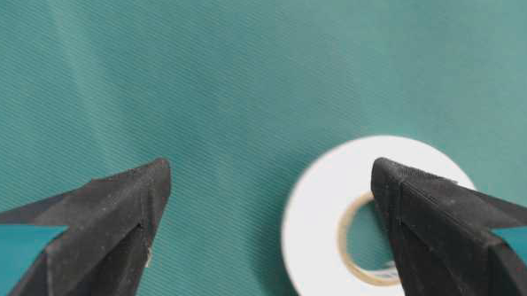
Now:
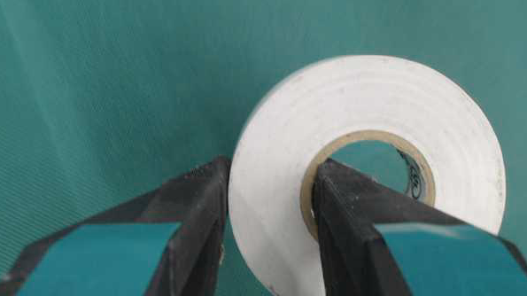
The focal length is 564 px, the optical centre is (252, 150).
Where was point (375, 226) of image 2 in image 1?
on the gripper
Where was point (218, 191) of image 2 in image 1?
on the gripper
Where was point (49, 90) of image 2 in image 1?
[104, 115]
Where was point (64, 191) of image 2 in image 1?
hidden
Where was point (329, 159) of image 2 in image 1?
moved
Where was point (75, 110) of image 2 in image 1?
[128, 133]
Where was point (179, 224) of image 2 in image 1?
on the gripper
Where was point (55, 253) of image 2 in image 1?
on the gripper
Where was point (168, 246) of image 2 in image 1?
on the gripper
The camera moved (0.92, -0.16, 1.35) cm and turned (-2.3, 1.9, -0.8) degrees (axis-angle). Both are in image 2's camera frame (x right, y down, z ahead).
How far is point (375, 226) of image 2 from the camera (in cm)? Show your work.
Match in image 1: it moves with the camera, so can't triangulate
Estimated depth ≈ 8.9 cm
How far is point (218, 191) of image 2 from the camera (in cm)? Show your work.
Match in image 1: it moves with the camera, so can't triangulate
Estimated depth ≈ 13.2 cm
